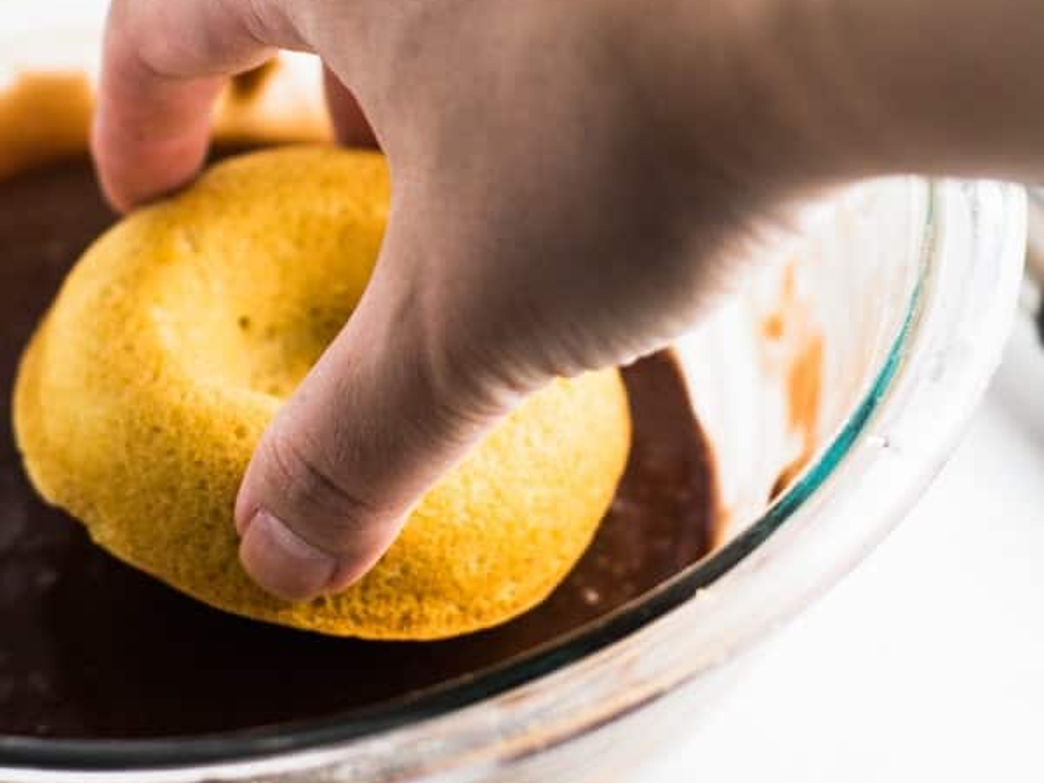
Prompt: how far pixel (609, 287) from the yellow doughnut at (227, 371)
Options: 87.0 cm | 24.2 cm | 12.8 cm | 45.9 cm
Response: 12.8 cm

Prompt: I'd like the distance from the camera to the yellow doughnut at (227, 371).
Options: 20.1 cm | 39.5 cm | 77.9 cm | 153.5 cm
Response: 39.5 cm

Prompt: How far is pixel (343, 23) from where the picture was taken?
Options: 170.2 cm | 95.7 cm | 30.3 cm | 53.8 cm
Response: 30.3 cm

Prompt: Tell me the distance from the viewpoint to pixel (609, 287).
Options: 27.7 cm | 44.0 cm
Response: 27.7 cm

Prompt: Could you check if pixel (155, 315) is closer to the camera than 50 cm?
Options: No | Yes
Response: Yes

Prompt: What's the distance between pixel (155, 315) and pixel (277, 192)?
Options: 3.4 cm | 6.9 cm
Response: 3.4 cm

